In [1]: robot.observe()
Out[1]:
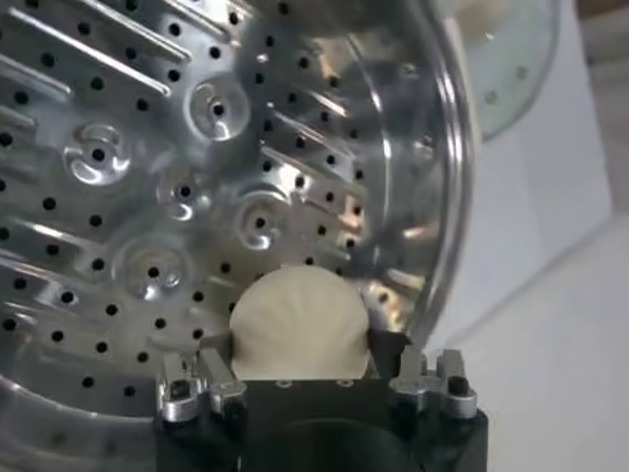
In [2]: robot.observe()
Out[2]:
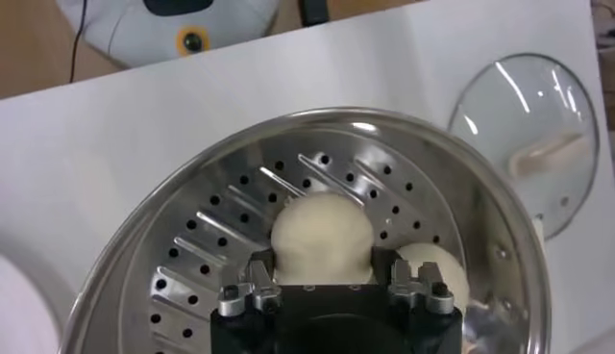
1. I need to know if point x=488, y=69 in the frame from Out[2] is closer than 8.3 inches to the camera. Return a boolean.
false
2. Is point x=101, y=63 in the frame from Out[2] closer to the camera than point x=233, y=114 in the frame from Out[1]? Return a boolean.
false
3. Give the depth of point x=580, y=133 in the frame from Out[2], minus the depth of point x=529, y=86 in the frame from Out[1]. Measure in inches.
-3.5 inches
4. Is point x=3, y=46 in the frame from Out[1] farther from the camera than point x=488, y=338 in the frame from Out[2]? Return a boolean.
false
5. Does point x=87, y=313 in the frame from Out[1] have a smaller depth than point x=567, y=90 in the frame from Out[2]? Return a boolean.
true
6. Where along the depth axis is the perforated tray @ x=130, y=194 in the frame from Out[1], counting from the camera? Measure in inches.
9.1 inches
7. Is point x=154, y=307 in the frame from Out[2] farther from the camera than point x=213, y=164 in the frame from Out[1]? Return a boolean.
false
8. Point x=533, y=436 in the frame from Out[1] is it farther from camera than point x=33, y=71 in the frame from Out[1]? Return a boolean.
true
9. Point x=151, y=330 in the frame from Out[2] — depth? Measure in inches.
8.5 inches
